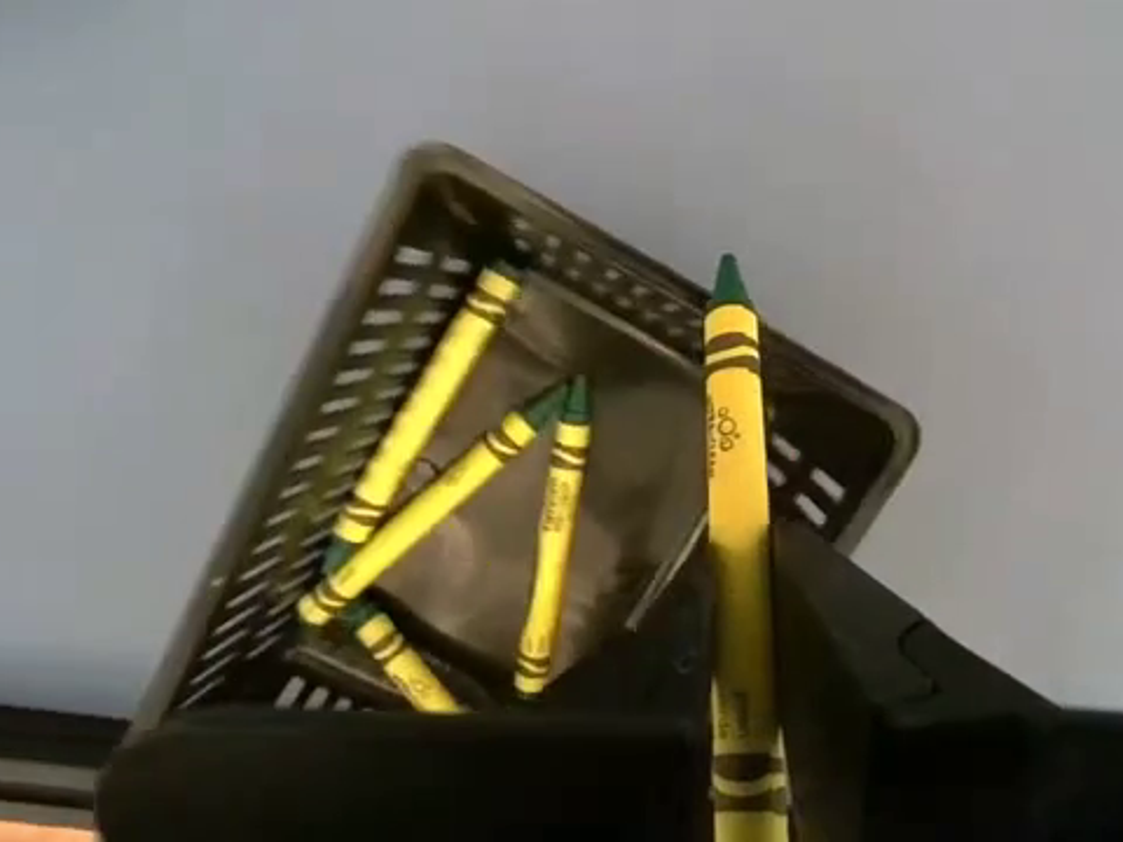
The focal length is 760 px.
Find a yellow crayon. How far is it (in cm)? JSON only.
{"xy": [499, 445], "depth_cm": 19.4}
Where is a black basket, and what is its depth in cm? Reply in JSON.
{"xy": [462, 218], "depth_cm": 16.1}
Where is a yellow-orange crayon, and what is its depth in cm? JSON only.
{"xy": [747, 773], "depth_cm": 8.2}
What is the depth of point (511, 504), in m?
0.21
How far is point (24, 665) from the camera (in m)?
0.20
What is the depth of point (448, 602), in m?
0.21
